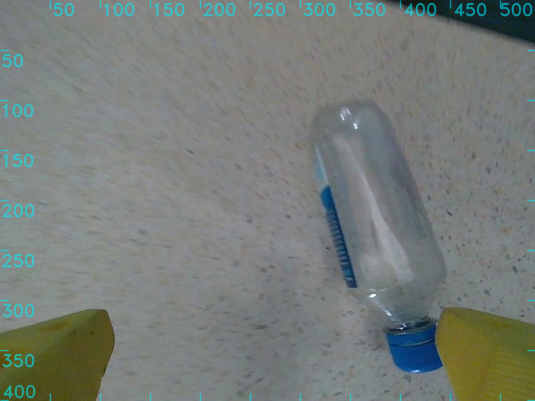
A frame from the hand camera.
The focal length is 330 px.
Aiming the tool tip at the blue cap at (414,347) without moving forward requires 8.0 cm to the right and 8.1 cm down.
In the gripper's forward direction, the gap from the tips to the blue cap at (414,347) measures 6.0 cm.
